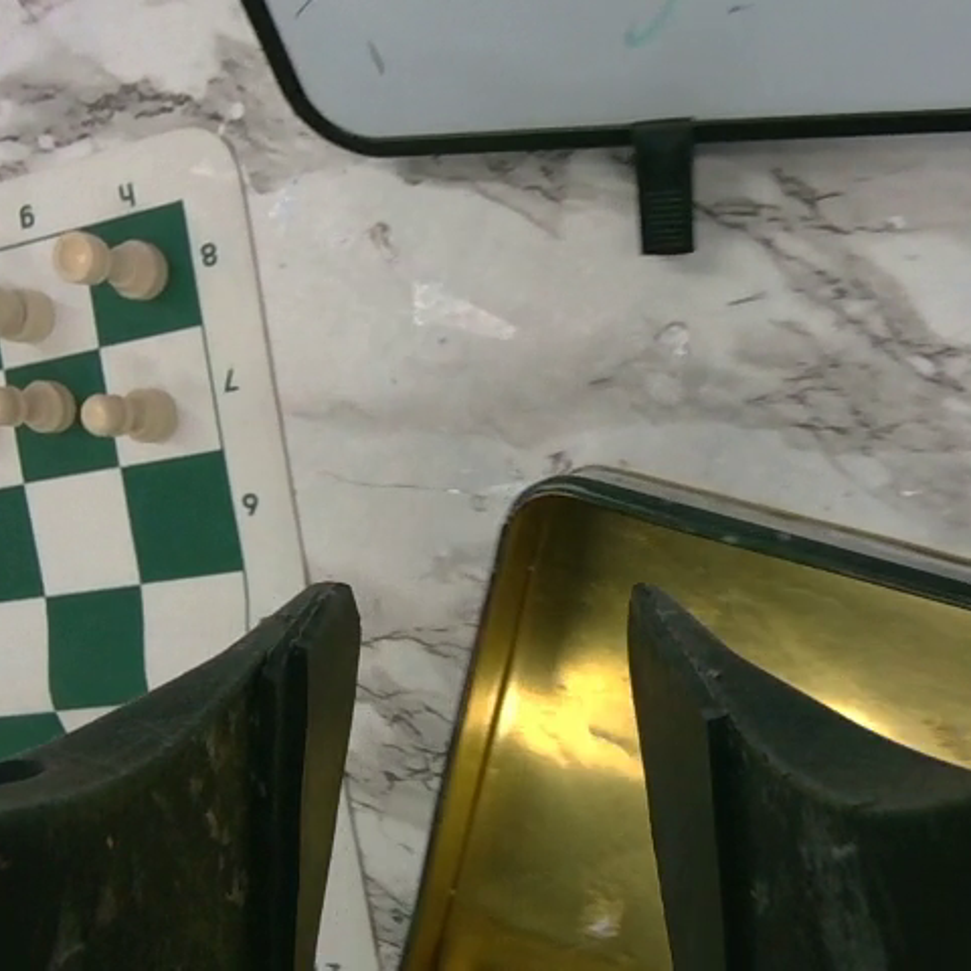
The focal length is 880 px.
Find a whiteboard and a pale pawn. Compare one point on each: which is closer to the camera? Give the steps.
Whiteboard: pixel (399, 69), depth ≈ 19.9 cm
Pale pawn: pixel (138, 413), depth ≈ 25.4 cm
Depths: 19.9 < 25.4
Answer: whiteboard
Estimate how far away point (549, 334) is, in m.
0.236
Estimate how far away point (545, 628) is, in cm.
24.2
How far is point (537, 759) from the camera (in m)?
0.246
